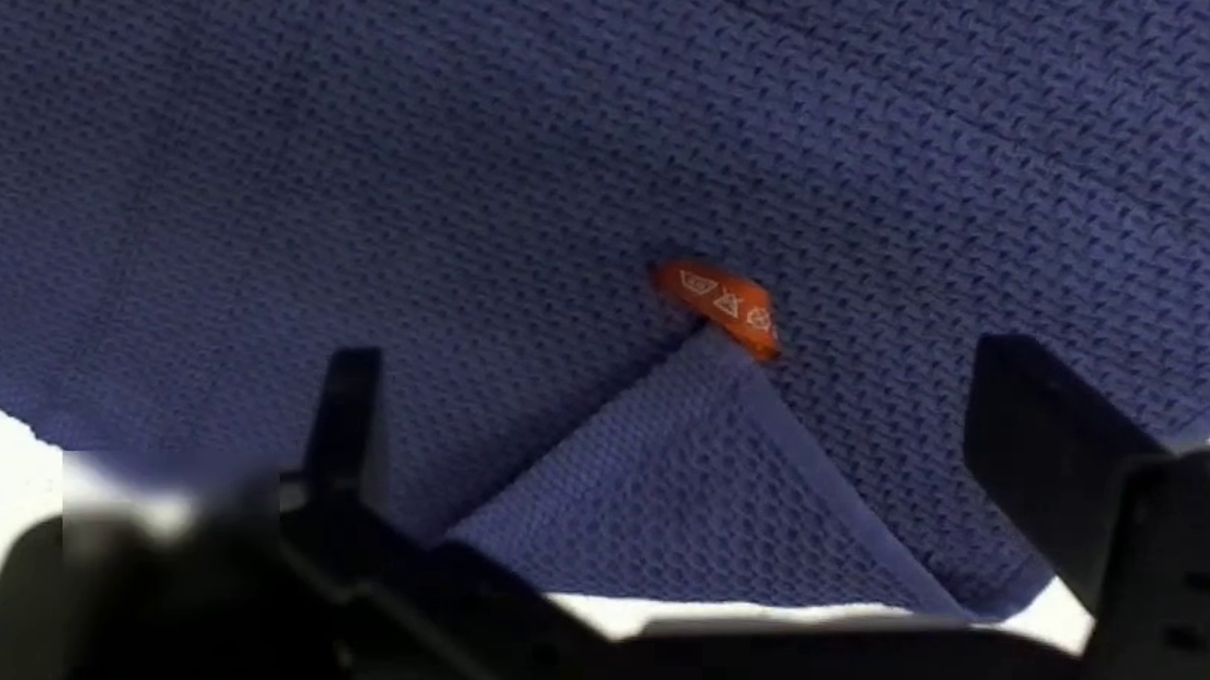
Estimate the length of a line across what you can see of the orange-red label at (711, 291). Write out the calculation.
Actual span ≈ 3.3 cm
Endpoints: (667, 260), (778, 337)
Apparent span = sqrt((778 - 667)^2 + (337 - 260)^2) = 135 px
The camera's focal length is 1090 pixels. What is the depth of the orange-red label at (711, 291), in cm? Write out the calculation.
Distance from the camera = focal length * actual span / apparent span = 1090 * 3.3 / 135 = 26.6 cm
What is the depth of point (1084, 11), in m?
0.212
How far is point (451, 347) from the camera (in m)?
0.298
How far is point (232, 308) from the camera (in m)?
0.310
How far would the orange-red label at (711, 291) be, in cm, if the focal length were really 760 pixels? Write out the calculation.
Distance from the camera = focal length * actual span / apparent span = 760 * 3.3 / 135 = 18.6 cm
